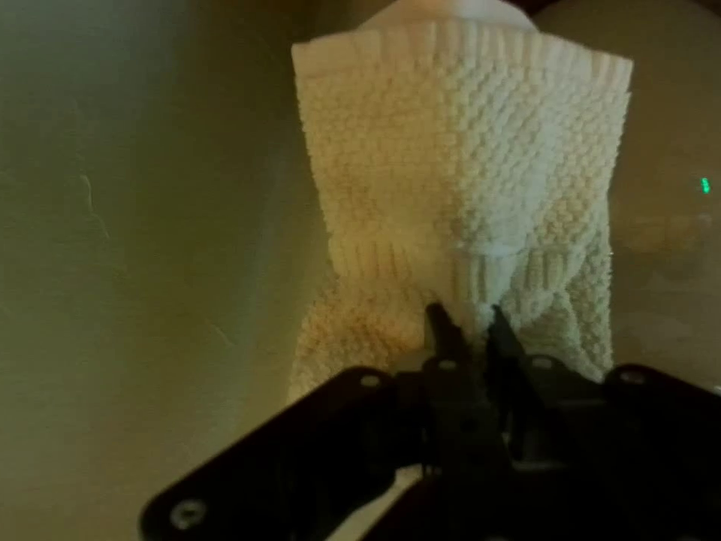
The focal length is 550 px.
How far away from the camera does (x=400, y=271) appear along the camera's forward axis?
16.8cm

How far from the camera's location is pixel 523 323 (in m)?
0.167

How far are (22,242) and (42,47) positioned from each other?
3.99 inches

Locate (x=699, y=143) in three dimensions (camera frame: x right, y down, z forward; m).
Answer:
(0.157, -0.059, 0.254)

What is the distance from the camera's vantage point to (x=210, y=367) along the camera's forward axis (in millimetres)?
450

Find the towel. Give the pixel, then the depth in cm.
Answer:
[462,150], 14.8 cm

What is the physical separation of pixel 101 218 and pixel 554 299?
0.889ft

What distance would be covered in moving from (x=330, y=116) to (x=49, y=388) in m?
0.234

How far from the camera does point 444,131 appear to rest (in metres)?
0.147

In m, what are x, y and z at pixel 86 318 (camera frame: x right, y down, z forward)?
(-0.158, 0.028, 0.321)

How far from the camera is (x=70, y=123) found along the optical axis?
306 mm

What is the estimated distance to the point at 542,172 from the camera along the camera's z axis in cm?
15.7

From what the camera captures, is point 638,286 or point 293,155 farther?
point 293,155

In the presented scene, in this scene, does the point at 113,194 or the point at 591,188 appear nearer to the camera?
the point at 591,188

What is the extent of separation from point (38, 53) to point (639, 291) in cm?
32.0

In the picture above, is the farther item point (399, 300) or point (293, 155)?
point (293, 155)

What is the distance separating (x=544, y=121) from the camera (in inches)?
5.97

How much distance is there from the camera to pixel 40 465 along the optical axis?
0.292 m
